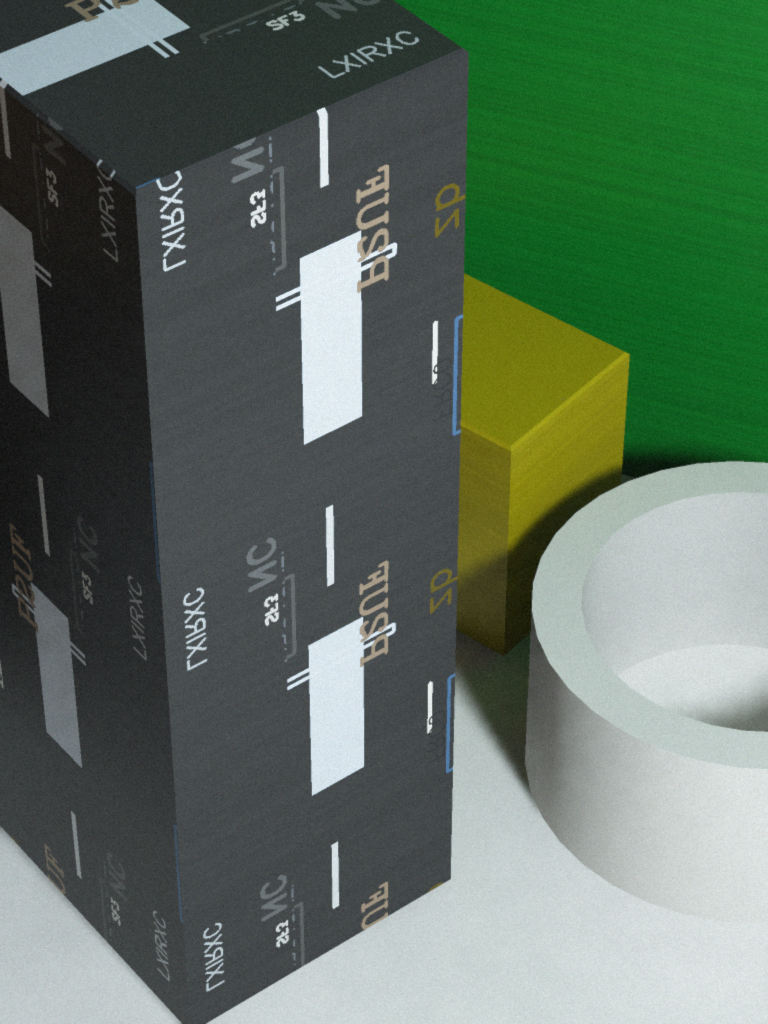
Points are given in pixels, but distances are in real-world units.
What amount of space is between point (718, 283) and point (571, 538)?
0.081 metres

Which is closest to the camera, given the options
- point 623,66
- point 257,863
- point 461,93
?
point 461,93

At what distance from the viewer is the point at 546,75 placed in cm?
70.5

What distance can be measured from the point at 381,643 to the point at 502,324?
0.429 ft

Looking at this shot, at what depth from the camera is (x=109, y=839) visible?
0.630 m

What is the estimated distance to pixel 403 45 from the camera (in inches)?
20.82

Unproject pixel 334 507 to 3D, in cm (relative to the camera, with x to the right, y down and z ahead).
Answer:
(-0.9, -0.1, 57.3)

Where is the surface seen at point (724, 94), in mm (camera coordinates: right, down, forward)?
(77, -94, 689)

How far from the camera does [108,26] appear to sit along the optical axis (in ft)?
1.749

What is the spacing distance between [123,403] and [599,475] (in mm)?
211

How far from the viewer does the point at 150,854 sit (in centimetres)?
61.4

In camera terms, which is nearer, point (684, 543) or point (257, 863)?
point (257, 863)

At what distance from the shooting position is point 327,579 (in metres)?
0.584

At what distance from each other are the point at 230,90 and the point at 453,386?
3.34 inches

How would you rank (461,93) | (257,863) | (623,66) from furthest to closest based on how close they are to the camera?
1. (623,66)
2. (257,863)
3. (461,93)

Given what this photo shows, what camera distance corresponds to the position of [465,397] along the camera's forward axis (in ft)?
2.275

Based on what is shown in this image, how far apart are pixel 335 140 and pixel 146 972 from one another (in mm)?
208

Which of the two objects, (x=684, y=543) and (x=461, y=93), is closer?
(x=461, y=93)

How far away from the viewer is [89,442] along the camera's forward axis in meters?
0.553

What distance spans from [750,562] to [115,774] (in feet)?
0.571

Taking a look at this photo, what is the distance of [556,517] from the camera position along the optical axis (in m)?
0.713

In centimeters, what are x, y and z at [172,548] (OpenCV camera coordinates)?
(-3.8, 0.7, 55.0)
